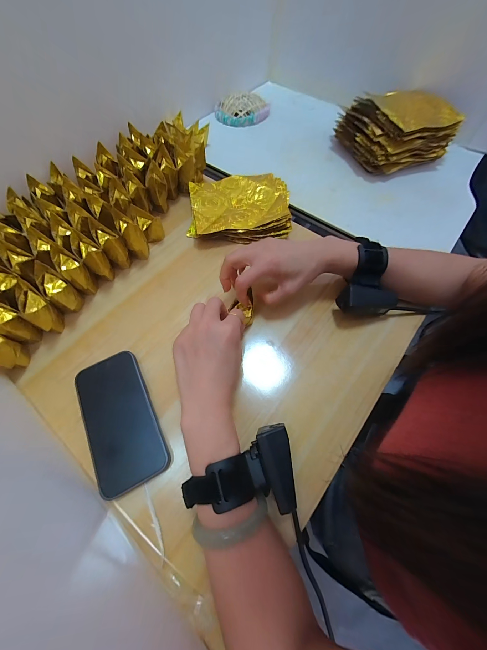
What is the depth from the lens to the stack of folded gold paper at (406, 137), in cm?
47.1
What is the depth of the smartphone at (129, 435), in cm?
27.5
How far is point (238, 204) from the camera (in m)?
0.400
